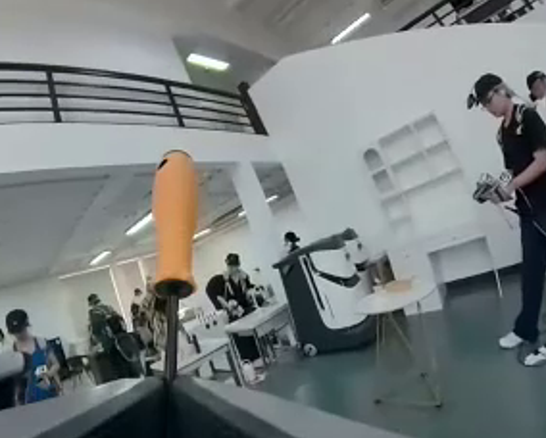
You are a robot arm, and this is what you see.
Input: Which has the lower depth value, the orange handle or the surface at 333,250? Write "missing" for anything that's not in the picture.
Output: Looks like the orange handle.
